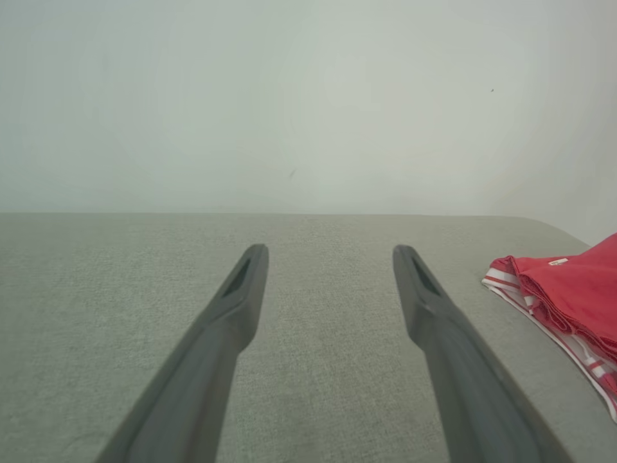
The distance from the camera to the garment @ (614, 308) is 26 cm.
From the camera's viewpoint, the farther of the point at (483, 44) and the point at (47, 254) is the point at (483, 44).
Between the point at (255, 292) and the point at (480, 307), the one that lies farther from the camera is the point at (480, 307).
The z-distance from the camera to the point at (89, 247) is 27 cm.
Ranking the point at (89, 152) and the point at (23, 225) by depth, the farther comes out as the point at (89, 152).
